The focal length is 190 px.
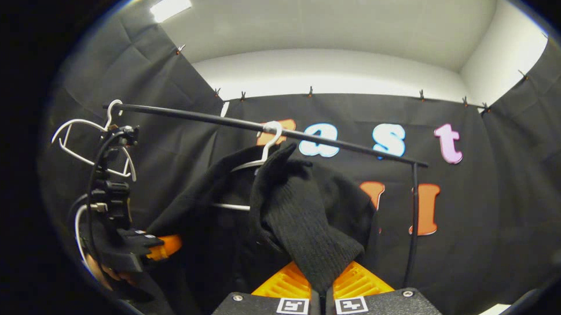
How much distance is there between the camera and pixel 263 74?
6.914ft

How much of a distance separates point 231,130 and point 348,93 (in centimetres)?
95.6

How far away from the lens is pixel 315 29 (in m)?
1.79

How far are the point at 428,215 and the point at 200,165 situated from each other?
1.53m

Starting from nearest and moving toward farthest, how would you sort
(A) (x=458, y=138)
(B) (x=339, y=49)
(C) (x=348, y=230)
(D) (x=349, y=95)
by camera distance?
(C) (x=348, y=230) → (A) (x=458, y=138) → (D) (x=349, y=95) → (B) (x=339, y=49)

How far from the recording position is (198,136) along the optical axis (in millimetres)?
1332

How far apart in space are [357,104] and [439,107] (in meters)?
0.57

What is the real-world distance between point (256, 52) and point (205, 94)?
158.5 cm

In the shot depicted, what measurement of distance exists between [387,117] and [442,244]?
3.012 ft

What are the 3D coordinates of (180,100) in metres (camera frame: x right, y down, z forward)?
(-0.721, -0.446, 1.117)

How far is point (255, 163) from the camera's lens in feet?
1.22

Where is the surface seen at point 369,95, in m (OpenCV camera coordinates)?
(0.579, -0.490, 1.087)

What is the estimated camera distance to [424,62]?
162.5 cm

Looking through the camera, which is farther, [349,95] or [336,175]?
[349,95]

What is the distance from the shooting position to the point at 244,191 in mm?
372

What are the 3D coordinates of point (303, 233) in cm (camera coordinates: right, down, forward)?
(1.4, 6.0, 11.8)

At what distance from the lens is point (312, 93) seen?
128.1 cm

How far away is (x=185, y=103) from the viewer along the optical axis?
1171 mm

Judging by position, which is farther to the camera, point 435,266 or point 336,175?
point 435,266

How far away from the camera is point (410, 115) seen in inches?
35.73

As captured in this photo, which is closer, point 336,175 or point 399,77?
point 336,175

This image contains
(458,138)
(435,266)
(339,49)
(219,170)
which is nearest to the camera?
(219,170)

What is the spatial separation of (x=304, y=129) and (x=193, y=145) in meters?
0.82
